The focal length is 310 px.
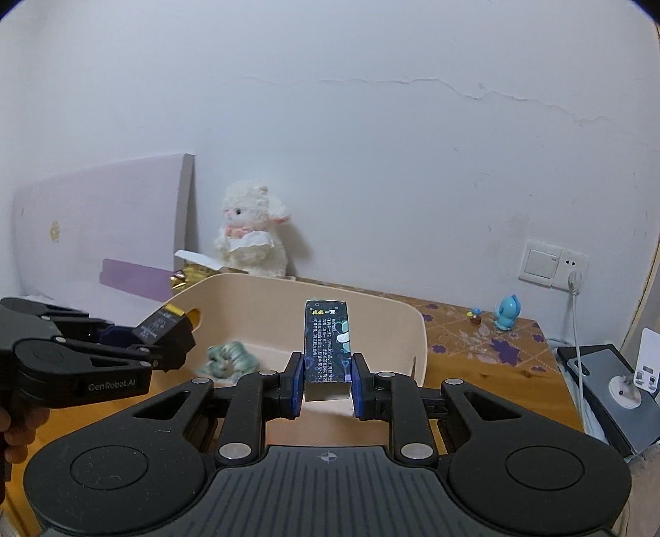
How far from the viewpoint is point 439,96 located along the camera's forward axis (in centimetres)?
49.0

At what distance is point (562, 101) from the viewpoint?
403 mm

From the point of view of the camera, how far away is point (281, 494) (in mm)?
46

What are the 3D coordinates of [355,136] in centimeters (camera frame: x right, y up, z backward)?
(5.4, 31.1, -57.4)

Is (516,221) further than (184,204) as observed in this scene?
No

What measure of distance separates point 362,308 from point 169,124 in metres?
0.72

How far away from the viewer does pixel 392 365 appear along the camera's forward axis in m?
0.41

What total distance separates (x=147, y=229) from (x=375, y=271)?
60.6 centimetres

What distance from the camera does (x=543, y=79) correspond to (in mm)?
398

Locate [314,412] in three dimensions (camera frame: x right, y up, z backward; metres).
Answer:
(-0.011, -0.092, -0.219)

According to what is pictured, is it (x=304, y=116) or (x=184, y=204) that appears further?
(x=184, y=204)

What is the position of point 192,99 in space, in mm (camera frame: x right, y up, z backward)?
(-351, 488, -624)

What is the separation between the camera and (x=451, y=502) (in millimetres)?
42

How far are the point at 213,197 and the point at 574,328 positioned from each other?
905 mm

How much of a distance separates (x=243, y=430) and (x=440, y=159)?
60.9 centimetres

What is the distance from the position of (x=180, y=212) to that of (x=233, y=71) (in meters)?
0.38

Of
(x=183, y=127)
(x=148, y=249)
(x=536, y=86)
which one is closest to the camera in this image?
(x=536, y=86)

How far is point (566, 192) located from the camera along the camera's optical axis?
1.572ft

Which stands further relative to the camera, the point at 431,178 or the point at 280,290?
the point at 431,178

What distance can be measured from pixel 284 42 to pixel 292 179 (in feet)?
1.08

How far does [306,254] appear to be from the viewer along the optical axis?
2.331 ft

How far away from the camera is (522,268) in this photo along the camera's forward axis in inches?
22.44

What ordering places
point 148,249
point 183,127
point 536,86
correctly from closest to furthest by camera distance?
point 536,86, point 183,127, point 148,249
